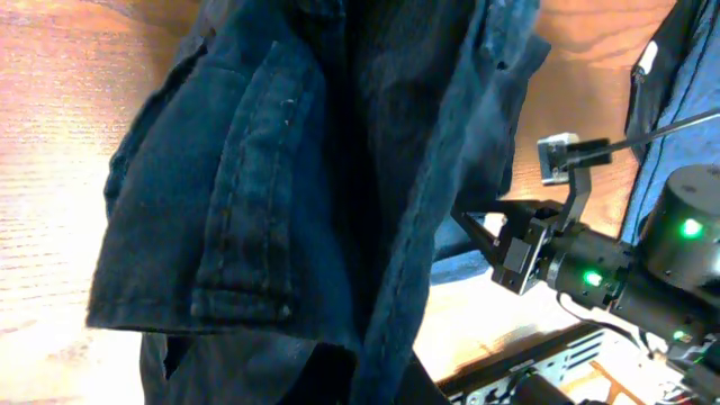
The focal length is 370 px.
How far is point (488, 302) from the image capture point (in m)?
0.46

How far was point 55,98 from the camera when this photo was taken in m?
0.21

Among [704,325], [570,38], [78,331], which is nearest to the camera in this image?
[704,325]

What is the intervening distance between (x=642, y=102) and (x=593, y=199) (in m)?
0.14

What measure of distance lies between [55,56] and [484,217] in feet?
1.25

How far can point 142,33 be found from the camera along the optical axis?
0.23 meters

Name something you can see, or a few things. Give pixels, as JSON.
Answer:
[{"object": "cloth", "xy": [304, 169]}]

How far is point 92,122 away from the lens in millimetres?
226

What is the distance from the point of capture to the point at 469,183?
0.37 meters

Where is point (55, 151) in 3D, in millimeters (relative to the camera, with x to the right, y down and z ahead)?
(-189, -32, 222)

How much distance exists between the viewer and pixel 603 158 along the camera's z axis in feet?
0.94

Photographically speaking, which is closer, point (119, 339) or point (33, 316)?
point (33, 316)

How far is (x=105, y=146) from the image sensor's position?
23.3 centimetres

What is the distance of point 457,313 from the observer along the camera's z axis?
43.6 cm

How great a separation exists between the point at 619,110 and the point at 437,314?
1.156 ft

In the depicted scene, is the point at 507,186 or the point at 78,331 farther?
the point at 507,186

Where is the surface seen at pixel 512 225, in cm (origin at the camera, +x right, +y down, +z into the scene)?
(12.5, 1.9, 30.5)

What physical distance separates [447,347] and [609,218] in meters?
0.31
